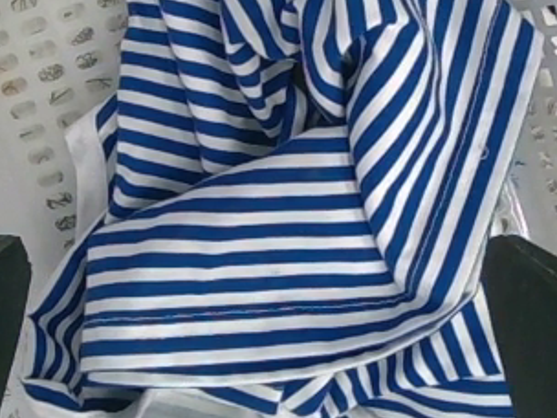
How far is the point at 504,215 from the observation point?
1.031 ft

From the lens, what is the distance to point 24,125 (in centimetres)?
30.5

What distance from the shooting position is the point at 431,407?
301 millimetres

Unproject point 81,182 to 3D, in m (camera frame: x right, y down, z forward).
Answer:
(-0.076, -0.011, 0.303)

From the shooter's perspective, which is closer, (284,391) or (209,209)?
(209,209)

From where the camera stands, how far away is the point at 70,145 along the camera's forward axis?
29.6 centimetres

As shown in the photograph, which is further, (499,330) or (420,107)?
(420,107)

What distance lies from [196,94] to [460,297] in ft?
0.37

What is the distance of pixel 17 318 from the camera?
0.467 ft

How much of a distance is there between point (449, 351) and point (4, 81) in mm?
195

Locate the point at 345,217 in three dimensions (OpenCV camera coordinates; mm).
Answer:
(22, 2, 264)

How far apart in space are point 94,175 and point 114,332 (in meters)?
0.06

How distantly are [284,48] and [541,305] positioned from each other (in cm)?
15.5

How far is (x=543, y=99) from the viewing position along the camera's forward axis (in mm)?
289

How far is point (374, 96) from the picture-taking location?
0.25 metres

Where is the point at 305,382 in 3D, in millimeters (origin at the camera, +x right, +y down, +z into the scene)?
(9, 62, 292)

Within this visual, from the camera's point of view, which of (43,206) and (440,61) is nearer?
(440,61)

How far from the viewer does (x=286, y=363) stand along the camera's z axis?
0.921 feet

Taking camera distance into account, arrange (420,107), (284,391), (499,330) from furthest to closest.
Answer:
(284,391), (420,107), (499,330)

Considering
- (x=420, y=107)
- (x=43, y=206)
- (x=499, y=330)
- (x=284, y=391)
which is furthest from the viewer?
(x=43, y=206)

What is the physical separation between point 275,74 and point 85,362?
12.0 cm

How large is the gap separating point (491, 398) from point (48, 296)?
0.548ft

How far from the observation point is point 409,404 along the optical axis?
0.31m
